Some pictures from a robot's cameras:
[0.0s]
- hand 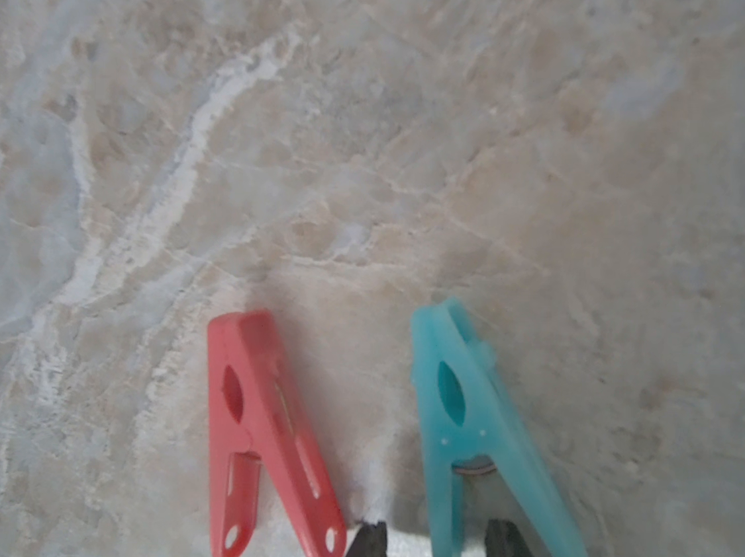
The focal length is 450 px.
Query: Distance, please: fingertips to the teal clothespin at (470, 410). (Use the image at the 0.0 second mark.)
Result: approx 3.2 cm
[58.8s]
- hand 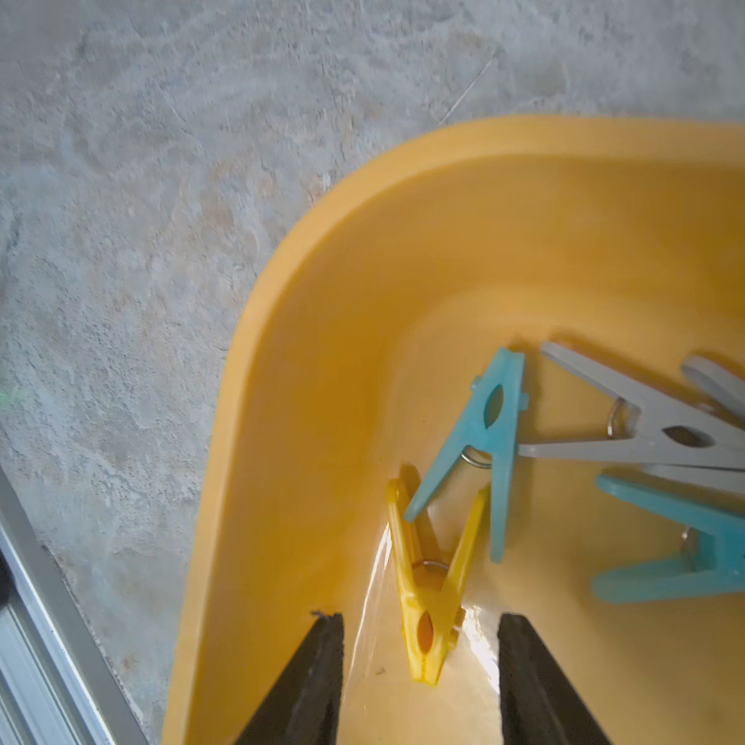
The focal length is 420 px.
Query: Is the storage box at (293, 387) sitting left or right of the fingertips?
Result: The storage box at (293, 387)? left.
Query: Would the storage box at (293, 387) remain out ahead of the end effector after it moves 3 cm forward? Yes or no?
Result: No.
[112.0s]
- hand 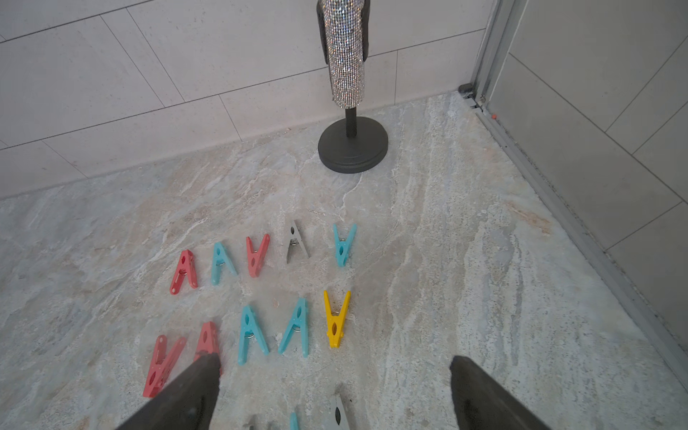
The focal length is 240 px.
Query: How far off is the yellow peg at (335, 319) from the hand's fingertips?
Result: About 15.6 cm straight-line.
